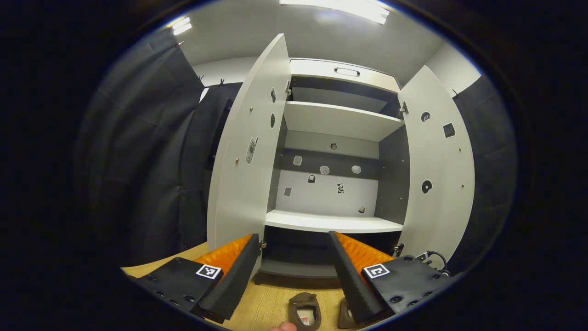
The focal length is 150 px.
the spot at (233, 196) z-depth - 8 inches
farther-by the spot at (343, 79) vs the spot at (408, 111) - 5 inches
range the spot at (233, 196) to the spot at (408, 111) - 26 inches
